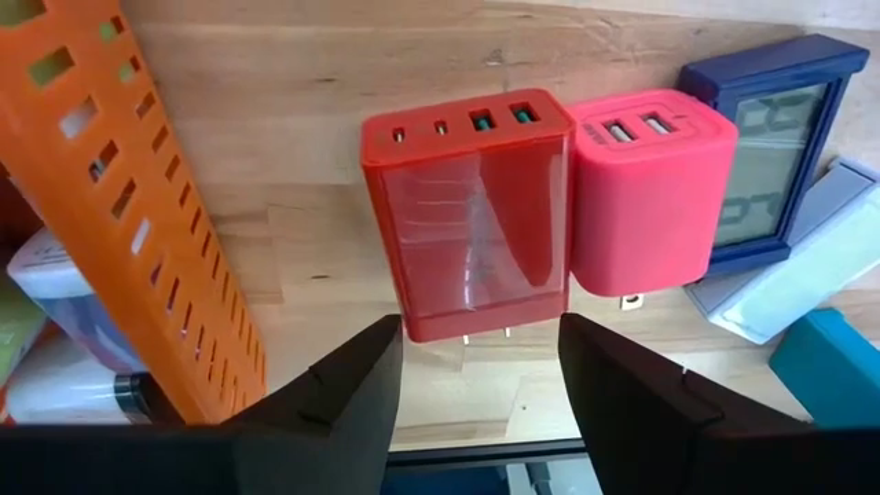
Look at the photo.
<question>Copying the photo's arrangement of the red charger at (x=468, y=206) and the pink charger at (x=646, y=193) onto a shelf, which side would the red charger at (x=468, y=206) occupy, right or left?</question>
<answer>left</answer>
<question>If you cropped inward from the right edge of this photo, which would be cut off first, the navy clock or the red charger at (x=468, y=206)?</question>
<answer>the navy clock</answer>
<question>Ignoring the half of the frame that the part of the orange tray at (x=138, y=206) is missing from, which half remains to look at, right or left?</question>
<answer>left</answer>
<question>Is the statement 'the navy clock is to the left of the gripper, as the camera sees it' false or true?</question>
<answer>false</answer>
